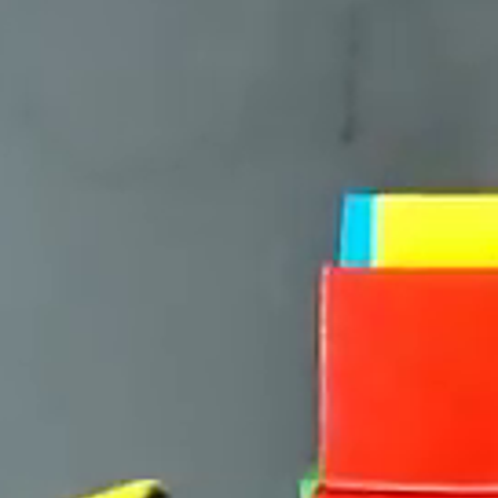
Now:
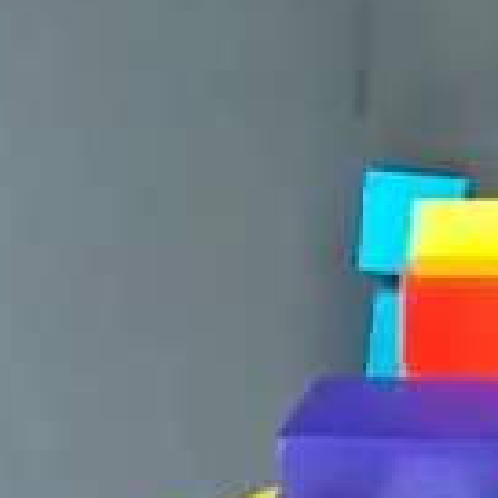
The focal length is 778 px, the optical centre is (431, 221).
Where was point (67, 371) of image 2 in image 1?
[30, 423]
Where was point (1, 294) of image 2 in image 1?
out of view
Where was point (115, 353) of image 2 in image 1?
[80, 404]
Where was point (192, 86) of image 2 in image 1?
[171, 111]
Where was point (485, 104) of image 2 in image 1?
[491, 123]
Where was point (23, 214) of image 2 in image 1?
out of view
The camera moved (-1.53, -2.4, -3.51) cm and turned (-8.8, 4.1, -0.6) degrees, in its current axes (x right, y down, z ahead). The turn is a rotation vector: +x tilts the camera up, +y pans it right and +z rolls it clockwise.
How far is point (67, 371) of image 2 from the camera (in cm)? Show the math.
In image 1: (30, 423)
Lens distortion: too large to triangulate
Depth ≈ 25.7 cm
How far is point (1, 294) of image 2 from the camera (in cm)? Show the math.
In image 1: out of view, so can't triangulate
Depth ≈ 25.6 cm
